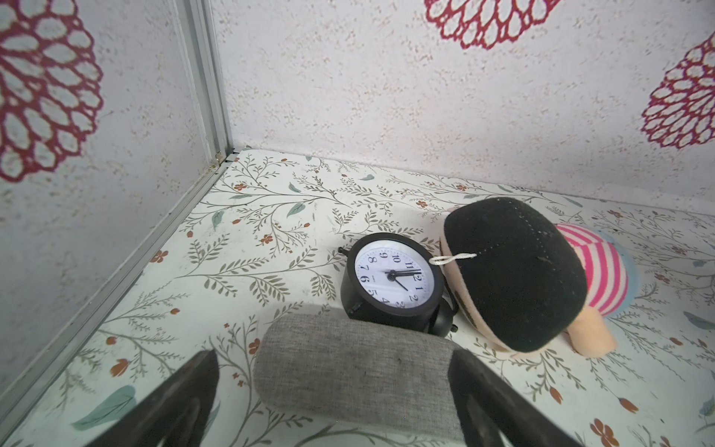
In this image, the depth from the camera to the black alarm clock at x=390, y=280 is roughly 21.6 centimeters.
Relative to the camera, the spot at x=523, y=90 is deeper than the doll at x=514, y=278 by 20.0 centimeters.
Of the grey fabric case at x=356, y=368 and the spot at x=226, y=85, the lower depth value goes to the grey fabric case at x=356, y=368.
